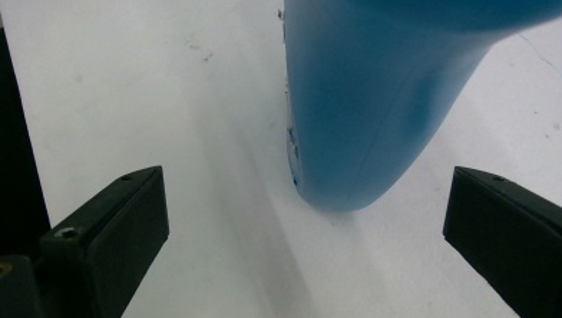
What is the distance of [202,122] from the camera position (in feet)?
0.606

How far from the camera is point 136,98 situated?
193 mm

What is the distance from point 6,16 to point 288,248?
0.848ft

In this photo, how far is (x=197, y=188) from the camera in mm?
172

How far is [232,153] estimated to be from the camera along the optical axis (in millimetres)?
177

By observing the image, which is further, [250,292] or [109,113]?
[109,113]

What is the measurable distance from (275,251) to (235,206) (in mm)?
32

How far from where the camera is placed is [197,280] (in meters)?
0.157

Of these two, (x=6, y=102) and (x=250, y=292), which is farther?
(x=6, y=102)

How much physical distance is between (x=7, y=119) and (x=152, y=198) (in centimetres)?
38.4

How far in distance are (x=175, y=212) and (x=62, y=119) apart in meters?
0.099

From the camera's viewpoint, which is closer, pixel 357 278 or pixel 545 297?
pixel 545 297

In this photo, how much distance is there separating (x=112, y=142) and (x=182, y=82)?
0.056 metres

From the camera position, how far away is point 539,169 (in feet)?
0.540

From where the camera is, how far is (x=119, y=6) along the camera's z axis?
0.217 metres

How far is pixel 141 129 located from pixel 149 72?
40 millimetres

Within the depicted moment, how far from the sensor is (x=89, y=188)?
0.176m

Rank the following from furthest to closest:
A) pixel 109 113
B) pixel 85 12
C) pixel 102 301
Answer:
1. pixel 85 12
2. pixel 109 113
3. pixel 102 301

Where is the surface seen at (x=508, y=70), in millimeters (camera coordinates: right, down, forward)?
(132, -51, 183)

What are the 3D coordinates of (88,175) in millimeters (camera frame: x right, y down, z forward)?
(-113, 10, 179)

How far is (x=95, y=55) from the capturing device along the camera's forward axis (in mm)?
205

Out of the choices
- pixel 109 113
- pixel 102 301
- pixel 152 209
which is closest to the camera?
pixel 102 301

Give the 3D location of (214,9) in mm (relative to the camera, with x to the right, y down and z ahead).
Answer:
(-45, -102, 211)
